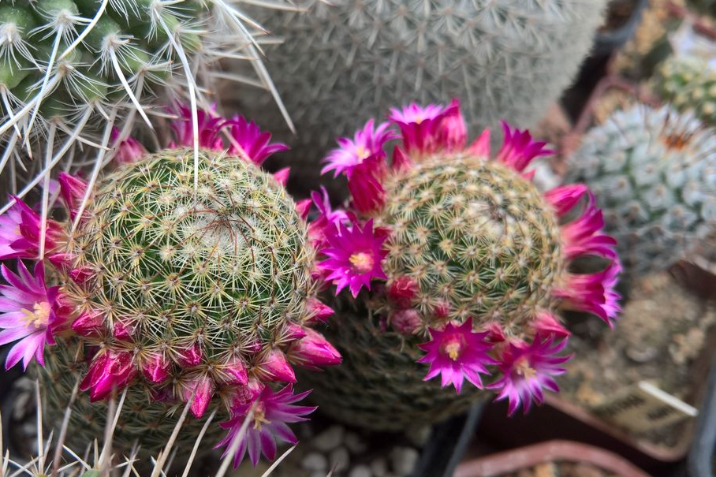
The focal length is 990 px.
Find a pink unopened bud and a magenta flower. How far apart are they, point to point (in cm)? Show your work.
Pink unopened bud: pixel (313, 351), depth ≈ 16.8 cm
Magenta flower: pixel (25, 314), depth ≈ 16.1 cm
Offset in the image plane ≈ 4.7 cm
Depth offset = 16.8 − 16.1 = 0.7 cm
Total distance = √(offset in the image plane² + depth offset²) = √(4.7² + 0.7²) = 4.8 cm
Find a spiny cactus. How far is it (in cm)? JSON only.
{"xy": [169, 291], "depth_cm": 15.5}
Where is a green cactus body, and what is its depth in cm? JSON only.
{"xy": [449, 272], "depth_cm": 17.3}
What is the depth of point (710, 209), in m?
0.244
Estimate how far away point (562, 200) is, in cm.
19.3
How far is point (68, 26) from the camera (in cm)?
16.0
